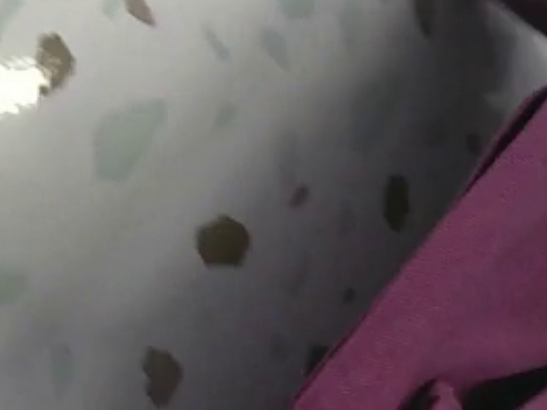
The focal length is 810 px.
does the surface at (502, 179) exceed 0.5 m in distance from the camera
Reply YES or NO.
NO

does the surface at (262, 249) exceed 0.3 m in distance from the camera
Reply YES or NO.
NO

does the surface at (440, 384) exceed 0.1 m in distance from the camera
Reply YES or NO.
YES

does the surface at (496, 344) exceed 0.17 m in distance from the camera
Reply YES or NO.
YES

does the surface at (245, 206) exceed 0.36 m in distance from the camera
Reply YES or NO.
NO

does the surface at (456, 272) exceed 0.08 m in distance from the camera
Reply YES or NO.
YES

